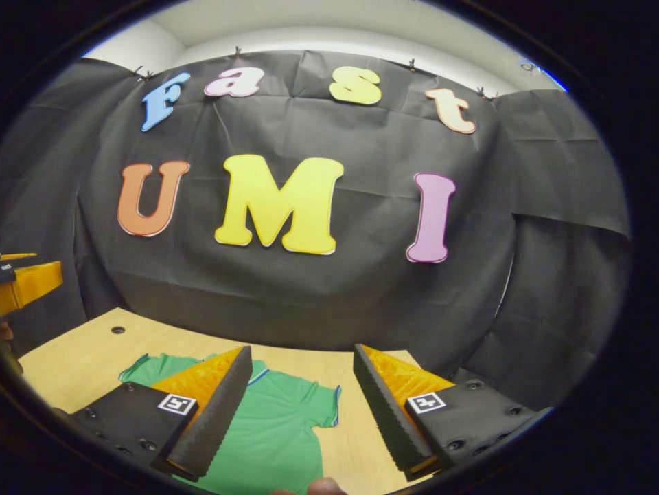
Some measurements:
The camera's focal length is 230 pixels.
For this photo, is the shirt near [279, 419] or the point at [208, 408] closer to the camera? -> the point at [208, 408]
what is distance of the point at [318, 100] to the camera -> around 63.1 centimetres
Of the point at [384, 397] and the point at [332, 92], which lies nearer to the camera? -> the point at [384, 397]
Please tell me the depth of the point at [390, 190] as seen from the camera. -> around 63.1 centimetres
how far away is the point at [318, 321] from the camera in this shot -> around 64.1 centimetres
